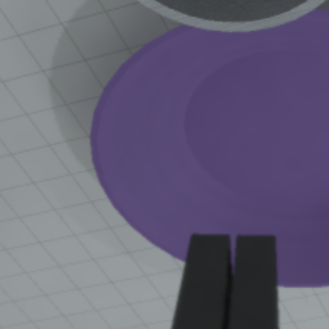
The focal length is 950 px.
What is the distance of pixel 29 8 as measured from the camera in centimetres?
38.1

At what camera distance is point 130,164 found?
0.41m

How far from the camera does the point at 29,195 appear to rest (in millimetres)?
462

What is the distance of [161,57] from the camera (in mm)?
363
